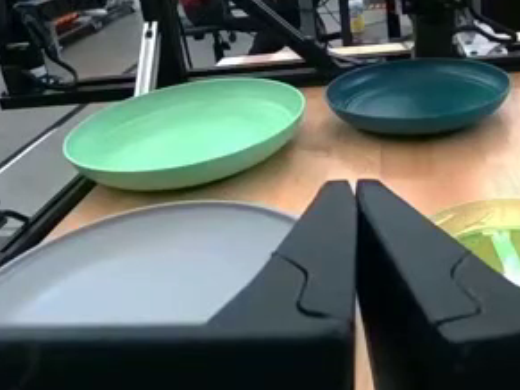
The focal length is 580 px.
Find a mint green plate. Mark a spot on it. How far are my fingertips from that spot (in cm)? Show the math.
Where the fingertips would meet: at (350, 223), depth ≈ 10.9 cm
Mint green plate: at (183, 136), depth ≈ 64.9 cm
Ahead = object depth − fingertip depth = 64.9 − 10.9 = 54.0 cm
Right of the fingertips ≈ -13.4 cm
Down from the fingertips ≈ -0.5 cm
Total distance = √(ahead² + right² + down²) = √(54.0² + (-13.4)² + (-0.5)²) = 55.6 cm
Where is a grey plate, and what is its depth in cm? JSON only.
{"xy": [156, 265], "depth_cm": 41.1}
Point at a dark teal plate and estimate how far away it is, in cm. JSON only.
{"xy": [419, 95], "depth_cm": 65.7}
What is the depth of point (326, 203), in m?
0.094
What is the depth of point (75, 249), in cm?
43.2
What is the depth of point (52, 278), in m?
0.412
